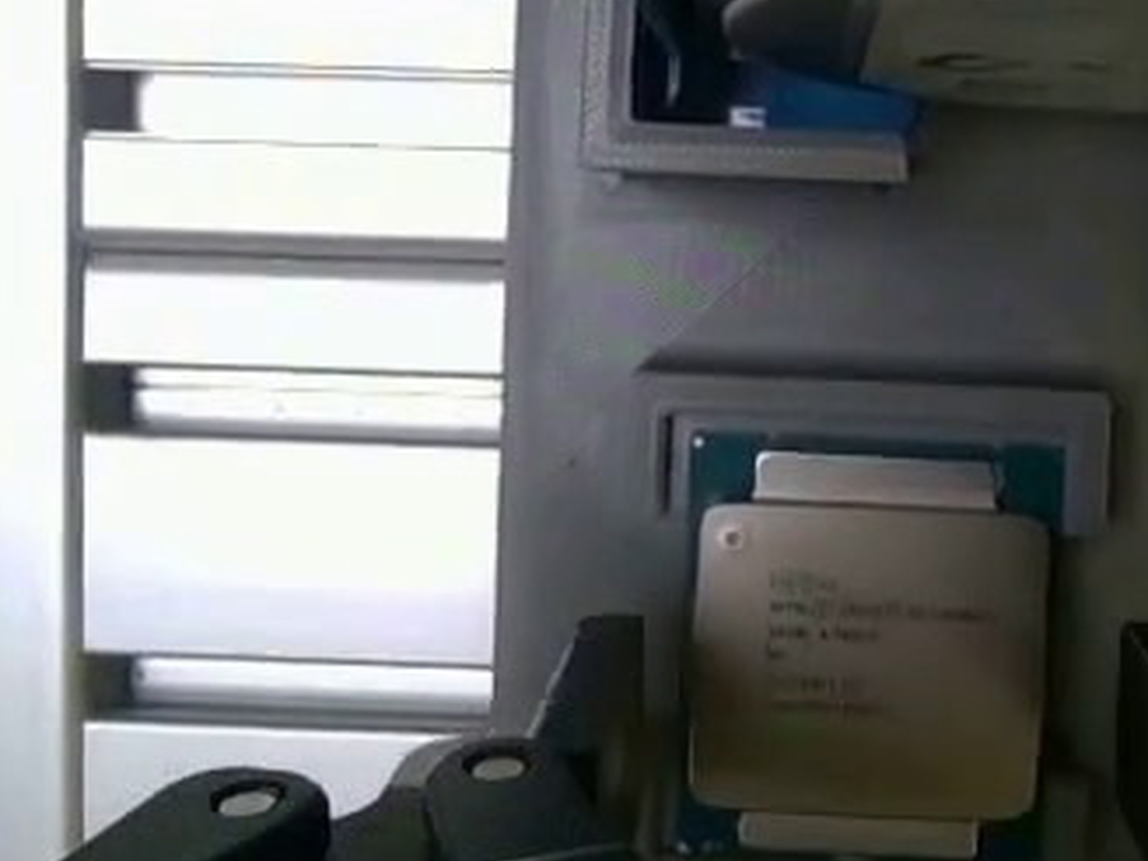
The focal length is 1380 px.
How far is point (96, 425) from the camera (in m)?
0.188
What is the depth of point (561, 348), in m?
0.176
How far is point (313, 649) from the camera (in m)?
0.186
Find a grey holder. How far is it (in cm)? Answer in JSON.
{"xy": [1086, 456], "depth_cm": 16.4}
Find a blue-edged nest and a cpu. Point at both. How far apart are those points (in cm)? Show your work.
Blue-edged nest: at (883, 449), depth ≈ 16.6 cm
Cpu: at (869, 656), depth ≈ 16.2 cm
Offset across the image ≈ 2.4 cm
Depth offset = 16.6 - 16.2 = 0.4 cm
Straight-line distance = √(offset across the image² + depth offset²) = √(2.4² + 0.4²) = 2.4 cm
